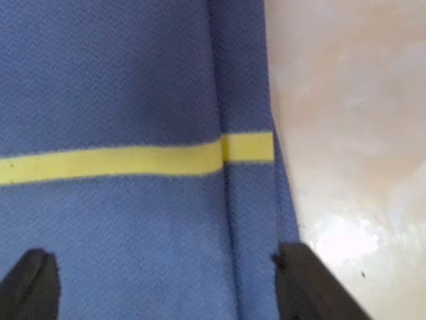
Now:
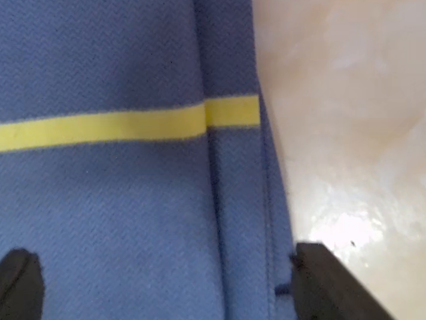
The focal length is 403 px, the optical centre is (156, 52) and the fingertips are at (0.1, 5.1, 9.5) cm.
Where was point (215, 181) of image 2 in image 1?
[231, 214]
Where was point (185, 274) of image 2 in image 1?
[202, 304]
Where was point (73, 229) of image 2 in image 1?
[92, 258]
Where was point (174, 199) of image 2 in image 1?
[191, 232]
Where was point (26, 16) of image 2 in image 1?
[49, 53]
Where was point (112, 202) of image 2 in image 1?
[131, 233]
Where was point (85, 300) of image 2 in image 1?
out of view
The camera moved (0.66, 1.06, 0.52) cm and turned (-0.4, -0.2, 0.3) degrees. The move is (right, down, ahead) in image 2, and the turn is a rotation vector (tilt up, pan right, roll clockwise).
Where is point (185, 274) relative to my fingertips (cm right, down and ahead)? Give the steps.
Same point in image 1: (202, 304)
Lens distortion: small, but non-square pixels can throw off triangulation
Depth by eye ≈ 12.9 cm
Right of the camera ≈ 0.9 cm
Down from the camera ≈ 6.6 cm
Offset = (right, down, depth) - fingertips = (0.9, 6.6, 12.9) - (0.1, 5.1, 9.5) = (0.8, 1.5, 3.4) cm
Would the fingertips close on that exact spot? no
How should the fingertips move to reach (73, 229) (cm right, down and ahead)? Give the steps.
Same point in image 1: (92, 258)
Lens distortion: small, but non-square pixels can throw off triangulation
Depth by eye ≈ 13.1 cm
Right of the camera ≈ -2.7 cm
Down from the camera ≈ 5.4 cm
Offset = (right, down, depth) - fingertips = (-2.7, 5.4, 13.1) - (0.1, 5.1, 9.5) = (-2.8, 0.3, 3.6) cm
Would the fingertips close on that exact spot? no
